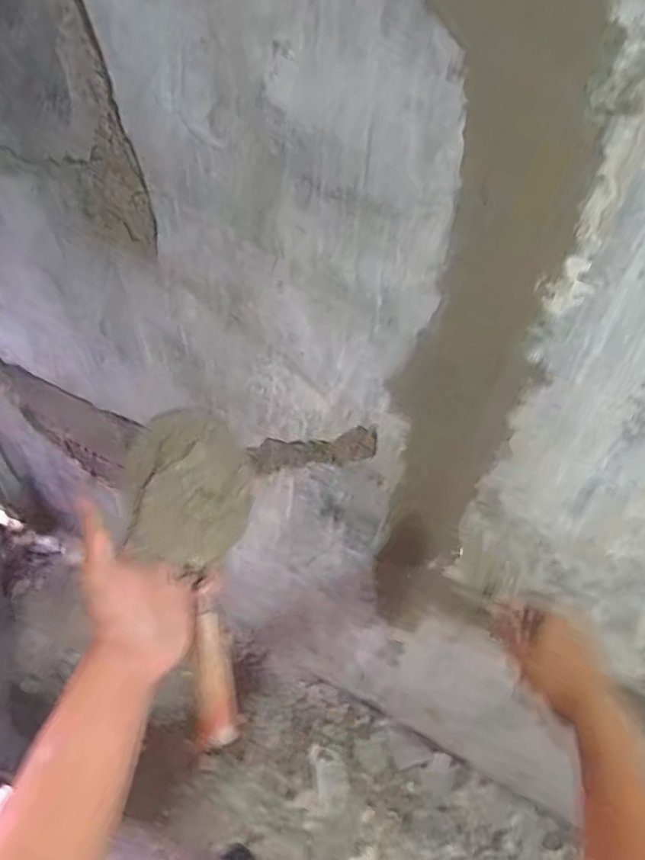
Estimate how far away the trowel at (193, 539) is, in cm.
46.4
